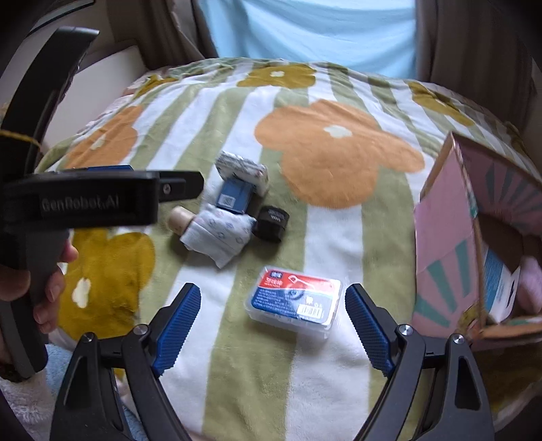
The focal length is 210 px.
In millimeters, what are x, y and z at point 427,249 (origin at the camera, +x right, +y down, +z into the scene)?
(148, 17, 156)

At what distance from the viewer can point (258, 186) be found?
0.775ft

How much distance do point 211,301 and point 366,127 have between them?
366 millimetres

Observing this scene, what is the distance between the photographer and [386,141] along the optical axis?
27.7cm

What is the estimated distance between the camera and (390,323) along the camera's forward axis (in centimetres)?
7.6

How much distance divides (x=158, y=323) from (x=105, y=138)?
1.735 ft

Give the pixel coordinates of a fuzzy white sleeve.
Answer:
[18, 406]

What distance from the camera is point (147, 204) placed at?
0.223ft

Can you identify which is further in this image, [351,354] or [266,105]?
[266,105]

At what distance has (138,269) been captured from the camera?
8.53 inches

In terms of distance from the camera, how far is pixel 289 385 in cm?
13.8

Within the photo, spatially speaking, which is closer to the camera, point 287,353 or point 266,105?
point 287,353

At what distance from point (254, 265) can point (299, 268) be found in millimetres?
48

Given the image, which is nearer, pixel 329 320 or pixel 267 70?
pixel 329 320

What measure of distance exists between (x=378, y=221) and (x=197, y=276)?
0.21 m

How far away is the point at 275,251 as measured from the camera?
22.9cm

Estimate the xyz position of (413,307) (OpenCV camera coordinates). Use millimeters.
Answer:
(139, 74, 159)

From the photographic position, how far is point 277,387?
13.8 centimetres
